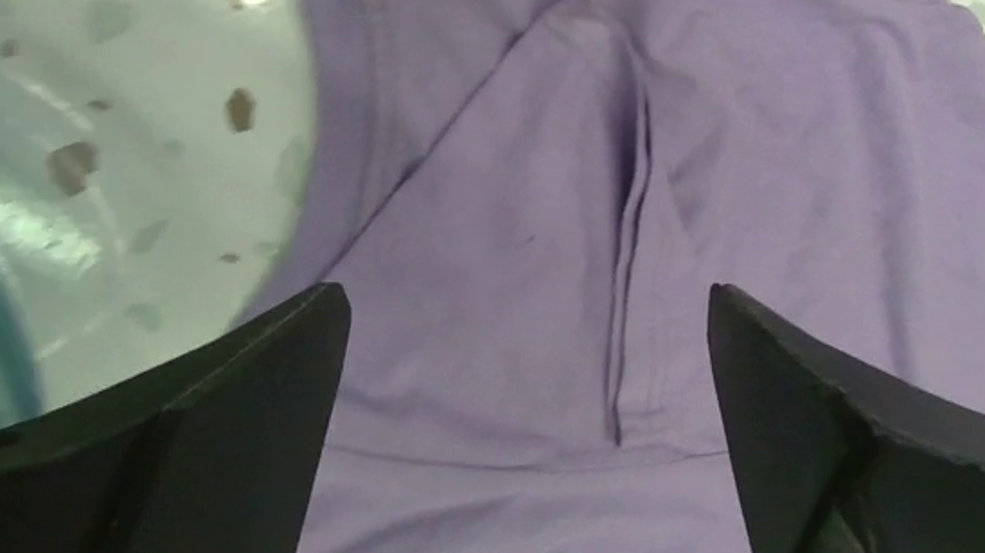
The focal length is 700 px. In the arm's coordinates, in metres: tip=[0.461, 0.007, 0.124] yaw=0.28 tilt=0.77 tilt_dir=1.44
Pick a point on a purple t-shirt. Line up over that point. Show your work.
Purple t-shirt: at (649, 61)
Spot straight below the gripper: (423, 206)
Gap right in the picture ~ 0.089 m
Gap up in the picture ~ 0.052 m
Picture right, in the arm's axes = (cos(yaw), sin(yaw)) = (cos(0.28), sin(0.28)) = (0.961, 0.276)
Picture up, in the arm's axes = (-sin(yaw), cos(yaw)) = (-0.276, 0.961)
Move = gap right * picture right + gap up * picture up = 0.089 * (0.961, 0.276) + 0.052 * (-0.276, 0.961) = (0.071, 0.075) m
Goal = tip + move = (0.461, 0.007) + (0.071, 0.075) = (0.532, 0.082) m
Distance to move = sqrt(0.071**2 + 0.075**2) = 0.103 m
Lined up before moving (within 0.02 m)? 0.103 >= 0.02, so no
